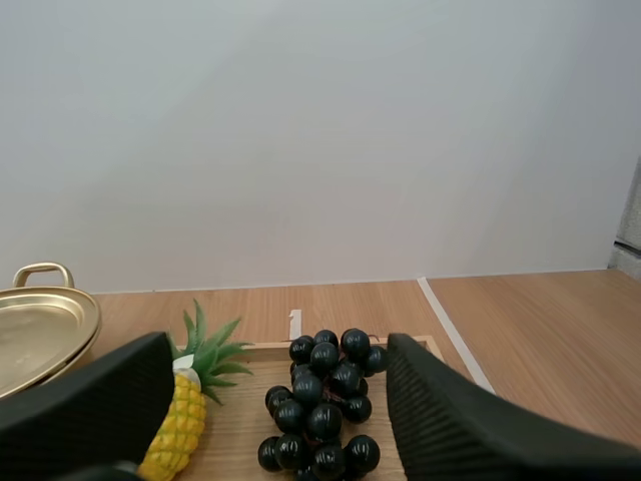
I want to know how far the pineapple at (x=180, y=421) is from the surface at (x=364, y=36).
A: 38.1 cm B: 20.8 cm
A: 38.1 cm

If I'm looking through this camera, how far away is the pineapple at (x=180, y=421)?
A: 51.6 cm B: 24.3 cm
B: 24.3 cm

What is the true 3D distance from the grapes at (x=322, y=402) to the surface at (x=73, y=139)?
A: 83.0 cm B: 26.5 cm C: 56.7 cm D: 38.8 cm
D: 38.8 cm

